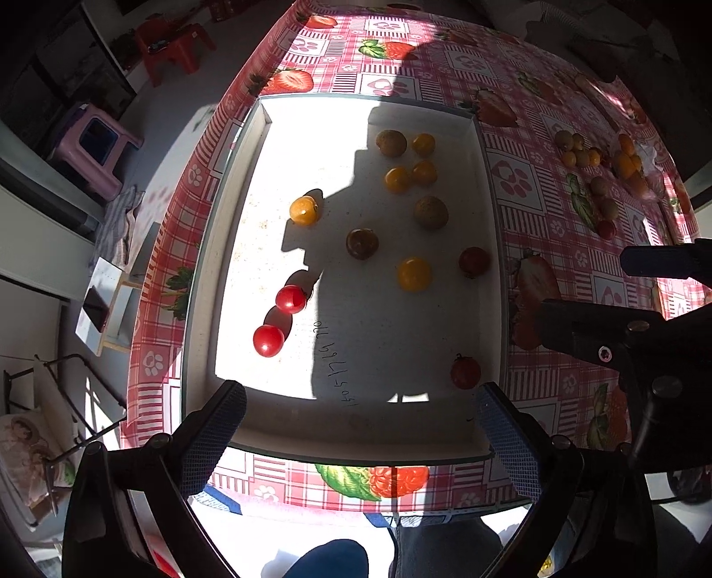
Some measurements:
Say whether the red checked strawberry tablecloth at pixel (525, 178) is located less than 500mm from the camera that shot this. yep
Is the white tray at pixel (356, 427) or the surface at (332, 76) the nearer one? the white tray at pixel (356, 427)
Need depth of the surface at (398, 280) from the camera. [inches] 7.6in
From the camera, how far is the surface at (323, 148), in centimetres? 21.7cm
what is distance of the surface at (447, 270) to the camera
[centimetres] 19.8cm
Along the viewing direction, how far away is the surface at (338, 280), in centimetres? 19.4cm
